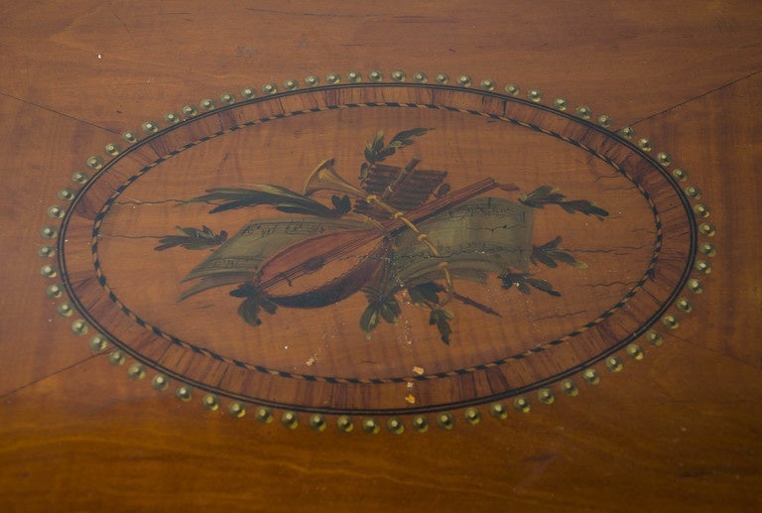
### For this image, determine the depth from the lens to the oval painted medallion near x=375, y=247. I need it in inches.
The camera is separated from the oval painted medallion near x=375, y=247 by 25in.

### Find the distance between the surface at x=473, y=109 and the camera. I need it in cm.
In camera coordinates, the surface at x=473, y=109 has a depth of 69cm.

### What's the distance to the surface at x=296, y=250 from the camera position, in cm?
From the viewpoint of this photo, the surface at x=296, y=250 is 63cm away.

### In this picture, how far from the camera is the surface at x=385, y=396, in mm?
In camera coordinates, the surface at x=385, y=396 has a depth of 578mm.

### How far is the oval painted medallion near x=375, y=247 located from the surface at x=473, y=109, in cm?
The 3D distance between the oval painted medallion near x=375, y=247 and the surface at x=473, y=109 comes to 10cm.

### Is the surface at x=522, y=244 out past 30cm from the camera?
Yes

